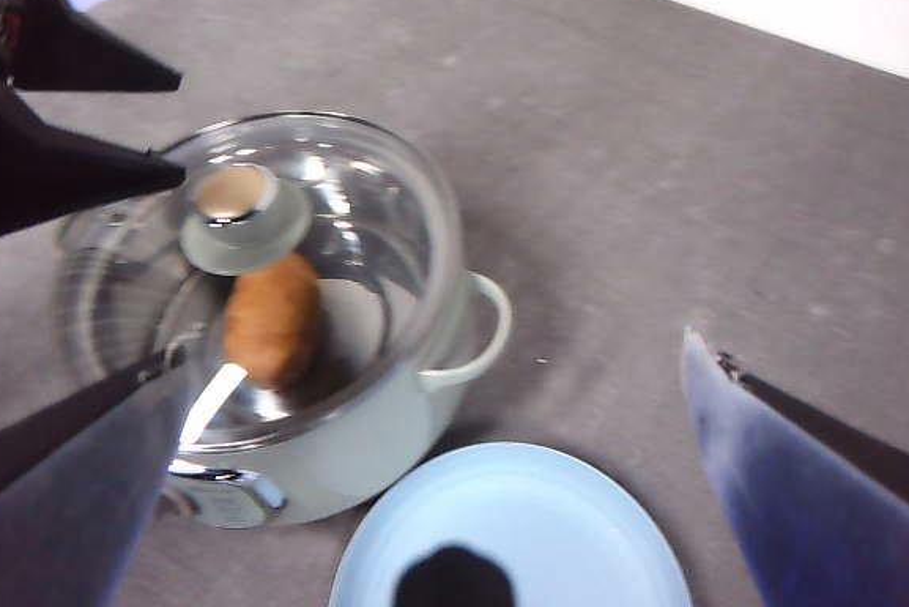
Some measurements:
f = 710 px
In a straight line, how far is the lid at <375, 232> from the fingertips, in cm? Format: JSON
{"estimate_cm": 39}
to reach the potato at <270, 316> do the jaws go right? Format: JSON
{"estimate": false}
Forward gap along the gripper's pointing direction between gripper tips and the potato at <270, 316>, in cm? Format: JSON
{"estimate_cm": 27}
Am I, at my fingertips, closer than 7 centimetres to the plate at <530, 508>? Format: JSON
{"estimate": true}
